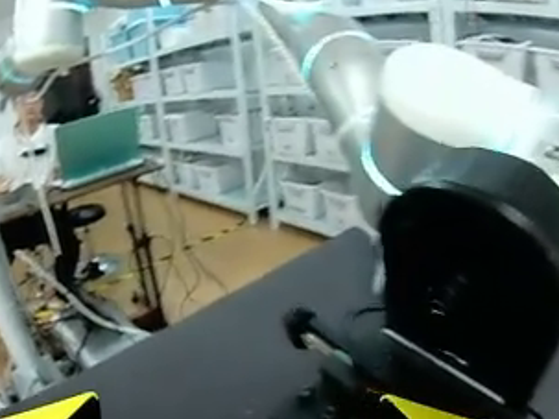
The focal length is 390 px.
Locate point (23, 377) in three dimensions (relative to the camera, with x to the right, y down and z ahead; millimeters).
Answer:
(-830, 522, 973)

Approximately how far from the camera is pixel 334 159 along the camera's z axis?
2.12m

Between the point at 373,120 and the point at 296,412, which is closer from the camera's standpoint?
the point at 296,412

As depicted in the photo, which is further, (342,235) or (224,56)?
(224,56)

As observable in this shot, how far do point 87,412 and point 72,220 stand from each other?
2.17 metres

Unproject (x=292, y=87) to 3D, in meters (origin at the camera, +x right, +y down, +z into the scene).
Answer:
(0.086, -0.736, 2.272)

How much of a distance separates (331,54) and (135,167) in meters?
1.23

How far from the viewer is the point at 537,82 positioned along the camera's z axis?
4.056ft

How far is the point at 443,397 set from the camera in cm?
11.6

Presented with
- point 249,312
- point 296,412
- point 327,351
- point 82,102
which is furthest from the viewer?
point 82,102

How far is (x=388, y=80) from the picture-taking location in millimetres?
264

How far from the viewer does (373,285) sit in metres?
0.55

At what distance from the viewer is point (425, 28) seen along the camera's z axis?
66.17 inches

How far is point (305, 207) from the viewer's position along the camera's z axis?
7.765ft

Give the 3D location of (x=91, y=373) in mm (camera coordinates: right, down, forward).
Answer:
(-226, 193, 398)

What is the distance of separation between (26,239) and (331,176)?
1680 mm

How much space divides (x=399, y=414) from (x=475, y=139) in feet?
0.66

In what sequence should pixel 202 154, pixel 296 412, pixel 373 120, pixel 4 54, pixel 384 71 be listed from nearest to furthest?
1. pixel 296 412
2. pixel 384 71
3. pixel 373 120
4. pixel 4 54
5. pixel 202 154

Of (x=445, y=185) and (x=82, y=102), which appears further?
(x=82, y=102)

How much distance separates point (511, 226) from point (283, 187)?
2.42 m

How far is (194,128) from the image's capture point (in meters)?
3.12

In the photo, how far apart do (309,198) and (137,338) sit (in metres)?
1.46

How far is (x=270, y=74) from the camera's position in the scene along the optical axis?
7.752 ft
